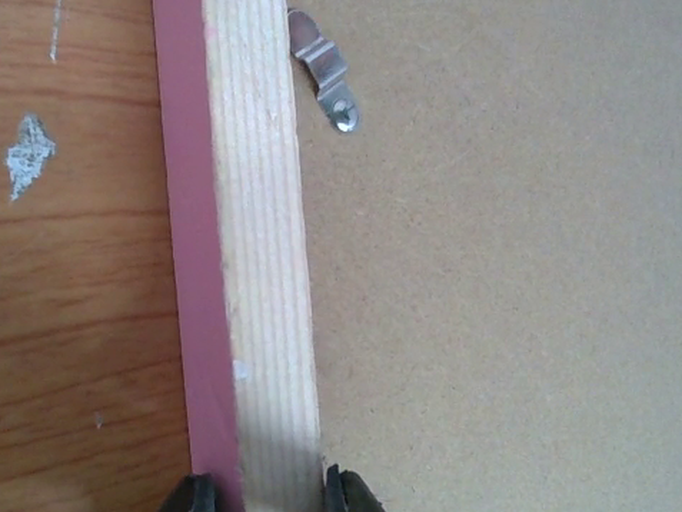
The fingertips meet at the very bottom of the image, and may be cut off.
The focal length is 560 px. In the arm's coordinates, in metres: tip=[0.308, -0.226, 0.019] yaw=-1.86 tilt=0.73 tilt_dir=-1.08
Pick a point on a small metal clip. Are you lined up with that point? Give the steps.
Small metal clip: at (310, 46)
Where the gripper would land if lowered straight down: (267, 509)
Error right in the image ≈ 0.013 m
Error up in the image ≈ 0.086 m
Image right, in the arm's axes = (cos(yaw), sin(yaw)) = (cos(-1.86), sin(-1.86)) = (-0.285, -0.958)
Image up, in the arm's axes = (-sin(yaw), cos(yaw)) = (0.958, -0.285)
Move = error right × image right + error up × image up = 0.013 × (-0.285, -0.958) + 0.086 × (0.958, -0.285) = (0.079, -0.037) m
New position = tip + move = (0.308, -0.226) + (0.079, -0.037) = (0.387, -0.263) m
Distance to move = √(0.079² + (-0.037)²) = 0.087 m
Lined up (within 0.02 m)? 0.087 ≥ 0.02, so no
